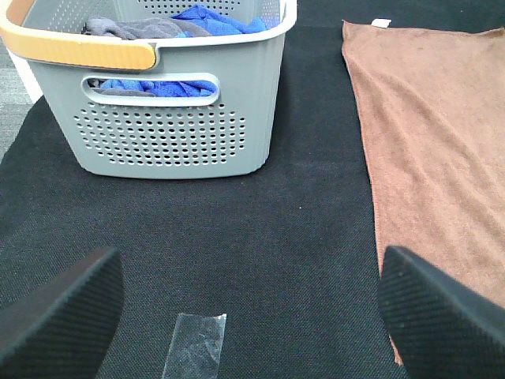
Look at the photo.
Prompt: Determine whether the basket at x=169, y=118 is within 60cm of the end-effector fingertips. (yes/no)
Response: yes

